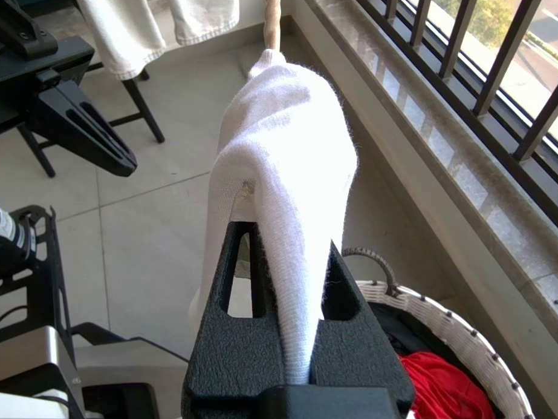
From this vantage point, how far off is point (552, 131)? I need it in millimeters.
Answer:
792 millimeters.
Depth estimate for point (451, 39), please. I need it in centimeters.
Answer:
85.3 centimeters.
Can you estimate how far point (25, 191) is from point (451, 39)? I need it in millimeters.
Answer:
1360 millimeters.
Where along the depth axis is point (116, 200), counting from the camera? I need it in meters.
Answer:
1.241 meters.
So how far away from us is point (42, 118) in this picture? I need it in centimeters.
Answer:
23.3 centimeters.
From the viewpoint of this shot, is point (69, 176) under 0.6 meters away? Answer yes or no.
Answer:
No.
